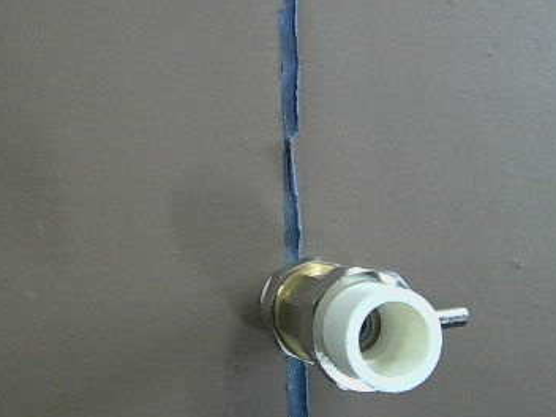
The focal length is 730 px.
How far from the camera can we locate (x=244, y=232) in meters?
0.323

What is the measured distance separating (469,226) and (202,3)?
0.159 metres

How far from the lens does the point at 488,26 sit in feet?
1.168

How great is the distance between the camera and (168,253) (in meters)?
0.314

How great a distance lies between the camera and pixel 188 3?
31.7cm

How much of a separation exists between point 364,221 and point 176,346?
100mm

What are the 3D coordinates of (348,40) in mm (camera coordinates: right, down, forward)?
(32, -77, 337)

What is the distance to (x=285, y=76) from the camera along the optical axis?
329 mm

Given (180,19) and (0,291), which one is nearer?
(0,291)

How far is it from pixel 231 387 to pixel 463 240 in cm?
12.6

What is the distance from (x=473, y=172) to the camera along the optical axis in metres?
0.353

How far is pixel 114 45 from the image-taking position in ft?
1.011

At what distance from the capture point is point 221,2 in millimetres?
321

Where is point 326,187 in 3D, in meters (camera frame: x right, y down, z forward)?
(0.021, -0.010, 0.334)

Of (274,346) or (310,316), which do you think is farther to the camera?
(274,346)

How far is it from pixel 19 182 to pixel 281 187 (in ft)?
0.372

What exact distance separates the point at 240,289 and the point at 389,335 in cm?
8.7

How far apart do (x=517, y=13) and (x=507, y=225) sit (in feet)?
0.331

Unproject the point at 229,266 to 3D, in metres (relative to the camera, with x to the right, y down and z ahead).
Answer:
(-0.021, 0.025, 0.321)

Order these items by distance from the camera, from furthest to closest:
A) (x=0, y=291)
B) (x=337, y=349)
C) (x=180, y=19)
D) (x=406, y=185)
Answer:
(x=406, y=185) → (x=180, y=19) → (x=0, y=291) → (x=337, y=349)

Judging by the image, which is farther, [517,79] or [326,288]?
[517,79]

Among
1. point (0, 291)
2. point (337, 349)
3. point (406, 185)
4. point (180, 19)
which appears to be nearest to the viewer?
point (337, 349)

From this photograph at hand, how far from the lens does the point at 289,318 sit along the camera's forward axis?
0.277 meters
